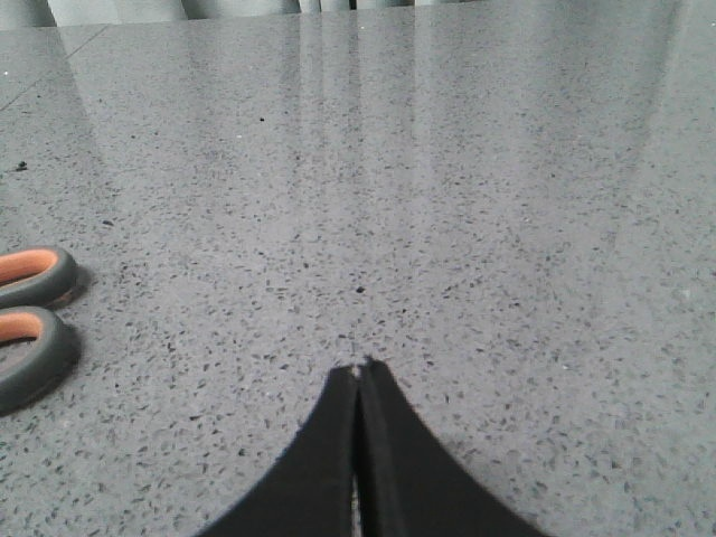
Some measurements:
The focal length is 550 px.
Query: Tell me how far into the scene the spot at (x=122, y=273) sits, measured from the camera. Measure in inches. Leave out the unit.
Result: 8.9
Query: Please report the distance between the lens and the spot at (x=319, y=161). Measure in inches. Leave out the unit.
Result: 11.7
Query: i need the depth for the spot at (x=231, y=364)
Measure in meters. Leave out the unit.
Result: 0.184
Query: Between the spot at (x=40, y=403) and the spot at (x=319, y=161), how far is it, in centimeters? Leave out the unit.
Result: 17.5
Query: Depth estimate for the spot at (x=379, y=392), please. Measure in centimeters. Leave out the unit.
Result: 9.8
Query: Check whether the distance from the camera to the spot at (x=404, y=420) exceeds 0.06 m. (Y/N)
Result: Y
